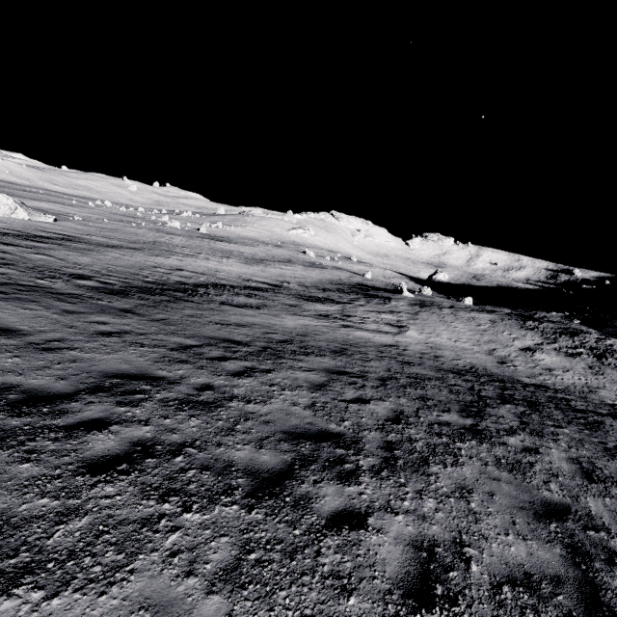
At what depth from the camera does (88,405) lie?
531 centimetres

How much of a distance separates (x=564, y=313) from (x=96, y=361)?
47.6 m

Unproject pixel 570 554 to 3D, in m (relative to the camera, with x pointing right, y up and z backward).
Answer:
(3.71, -3.49, -4.37)

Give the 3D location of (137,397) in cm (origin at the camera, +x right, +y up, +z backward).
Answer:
(-327, -171, -590)

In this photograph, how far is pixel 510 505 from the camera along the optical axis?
16.9 ft

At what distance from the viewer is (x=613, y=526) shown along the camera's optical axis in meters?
5.19

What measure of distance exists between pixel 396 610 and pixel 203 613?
1.87 metres

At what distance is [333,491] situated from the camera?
15.0ft

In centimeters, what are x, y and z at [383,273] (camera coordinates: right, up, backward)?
(1771, 834, -7312)

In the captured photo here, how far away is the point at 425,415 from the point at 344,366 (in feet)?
10.9

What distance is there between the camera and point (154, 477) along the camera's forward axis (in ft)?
13.4

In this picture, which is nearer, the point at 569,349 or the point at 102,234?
the point at 569,349

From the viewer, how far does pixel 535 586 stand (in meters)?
3.72

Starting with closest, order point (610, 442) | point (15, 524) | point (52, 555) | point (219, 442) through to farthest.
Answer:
point (52, 555) → point (15, 524) → point (219, 442) → point (610, 442)

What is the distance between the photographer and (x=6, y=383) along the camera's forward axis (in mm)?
5414

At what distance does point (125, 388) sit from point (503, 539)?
22.5ft

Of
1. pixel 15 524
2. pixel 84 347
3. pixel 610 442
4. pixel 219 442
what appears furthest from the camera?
pixel 610 442

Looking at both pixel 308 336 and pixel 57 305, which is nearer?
pixel 57 305

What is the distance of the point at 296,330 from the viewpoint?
1464 centimetres

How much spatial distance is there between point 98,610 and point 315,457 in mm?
3307

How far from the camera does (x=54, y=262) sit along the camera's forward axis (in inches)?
678

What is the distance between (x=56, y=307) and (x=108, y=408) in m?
6.96

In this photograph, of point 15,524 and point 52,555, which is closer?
point 52,555
